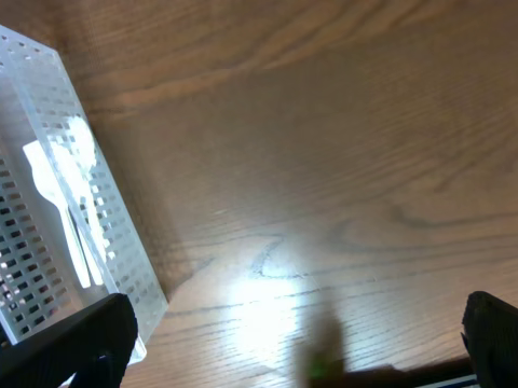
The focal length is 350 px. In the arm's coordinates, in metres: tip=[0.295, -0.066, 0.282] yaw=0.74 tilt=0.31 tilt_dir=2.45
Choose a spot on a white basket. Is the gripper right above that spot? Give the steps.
White basket: at (26, 77)
Where the gripper would land: (305, 190)
Offset right in the image ≈ -0.249 m
Offset up in the image ≈ 0.108 m
Image right, in the arm's axes = (cos(yaw), sin(yaw)) = (cos(0.74), sin(0.74)) = (0.738, 0.674)
Image up, in the arm's axes = (-sin(yaw), cos(yaw)) = (-0.674, 0.738)
Move = offset right × image right + offset up × image up = -0.249 × (0.738, 0.674) + 0.108 × (-0.674, 0.738) = (-0.257, -0.088) m
Goal = tip + move = (0.295, -0.066) + (-0.257, -0.088) = (0.038, -0.154) m
Distance to move = √((-0.257)² + (-0.088)²) = 0.272 m
Lined up (within 0.02 m)? 0.272 ≥ 0.02, so no
